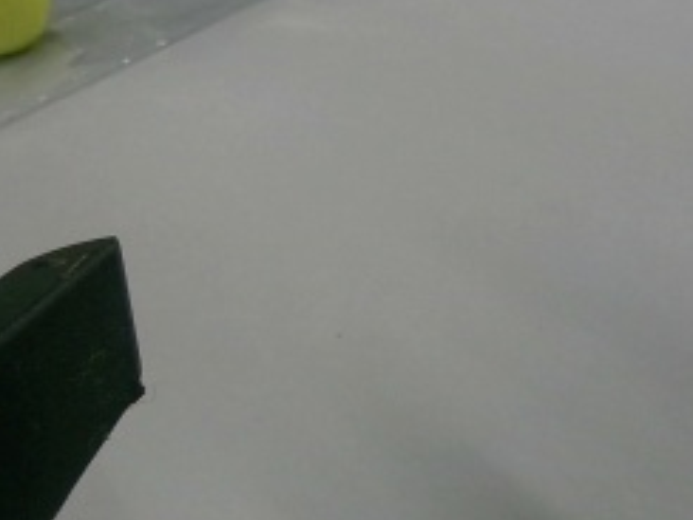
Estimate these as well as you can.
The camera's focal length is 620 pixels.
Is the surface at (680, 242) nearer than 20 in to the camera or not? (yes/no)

yes

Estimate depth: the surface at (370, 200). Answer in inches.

9.2 in

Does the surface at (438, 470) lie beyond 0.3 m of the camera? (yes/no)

no

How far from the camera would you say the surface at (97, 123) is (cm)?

31.2 cm

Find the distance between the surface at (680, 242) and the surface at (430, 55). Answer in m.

0.166 m

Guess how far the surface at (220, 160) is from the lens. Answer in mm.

271 mm

